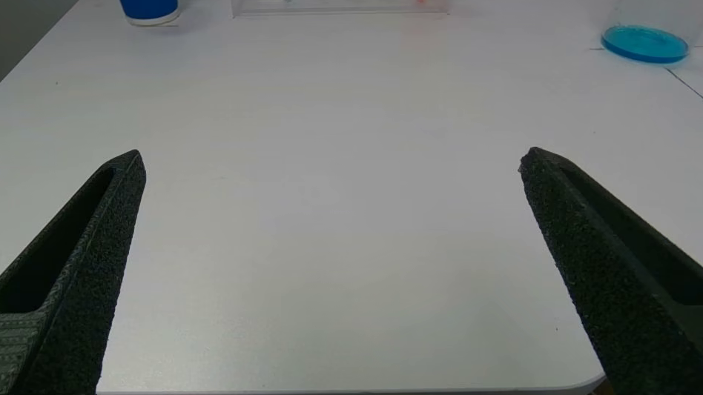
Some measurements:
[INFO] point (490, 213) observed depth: 30.6 cm
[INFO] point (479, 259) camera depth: 27.8 cm
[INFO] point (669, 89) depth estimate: 42.2 cm
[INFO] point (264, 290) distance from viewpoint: 25.5 cm
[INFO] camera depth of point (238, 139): 34.9 cm
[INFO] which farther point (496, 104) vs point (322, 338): point (496, 104)
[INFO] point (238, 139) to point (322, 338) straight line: 17.3 cm
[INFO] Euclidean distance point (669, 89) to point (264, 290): 37.9 cm
